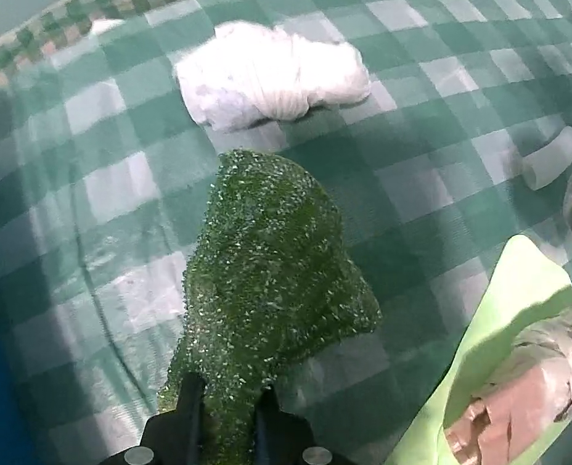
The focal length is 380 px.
Relative to the camera, pixel (331, 127) sits at a depth of 199 millimetres.
The camera sees pixel (223, 273) at a depth of 109 millimetres.
The estimated distance from pixel (223, 273) to pixel (489, 319) is 150 millimetres.
The 3D distance between pixel (119, 351) and pixel (230, 13) comes to 215 millimetres.
The scene depth at pixel (230, 13) is 218 millimetres.
